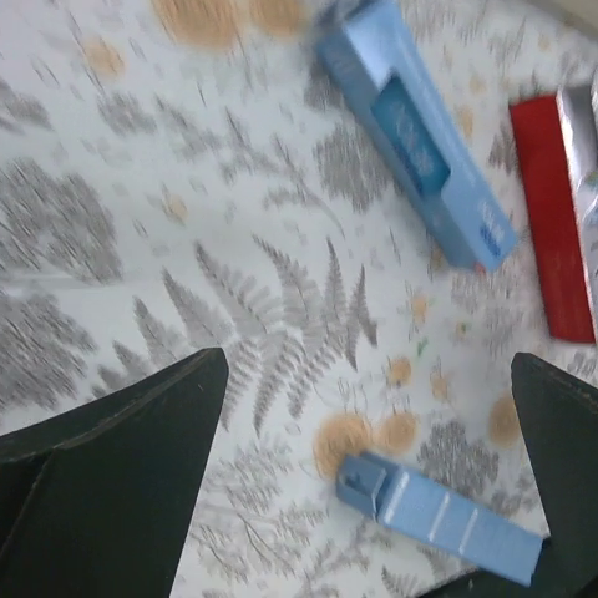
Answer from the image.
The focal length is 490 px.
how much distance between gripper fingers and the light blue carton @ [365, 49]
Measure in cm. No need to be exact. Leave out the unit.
16

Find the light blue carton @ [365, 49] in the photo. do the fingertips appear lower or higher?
lower

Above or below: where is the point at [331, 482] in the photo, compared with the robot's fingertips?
below

